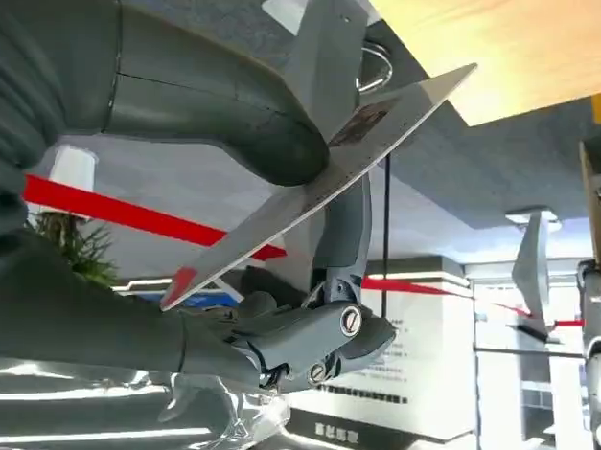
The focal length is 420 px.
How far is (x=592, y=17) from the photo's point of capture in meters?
0.38

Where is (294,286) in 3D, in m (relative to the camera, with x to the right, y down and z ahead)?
(-0.014, 0.153, 1.027)

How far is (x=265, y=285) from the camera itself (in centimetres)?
103.9

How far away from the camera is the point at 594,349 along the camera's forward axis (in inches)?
55.71

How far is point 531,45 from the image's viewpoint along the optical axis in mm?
419

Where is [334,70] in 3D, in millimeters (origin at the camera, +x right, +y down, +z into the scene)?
(101, -463, 1239)

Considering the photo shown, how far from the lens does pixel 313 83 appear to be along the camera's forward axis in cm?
116.8

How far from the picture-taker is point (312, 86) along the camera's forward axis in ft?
3.83

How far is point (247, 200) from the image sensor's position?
141.27 inches

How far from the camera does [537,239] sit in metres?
3.10

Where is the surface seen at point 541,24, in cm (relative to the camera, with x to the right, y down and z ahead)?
(23.1, -19.3, 39.1)

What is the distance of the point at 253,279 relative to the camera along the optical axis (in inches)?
41.78
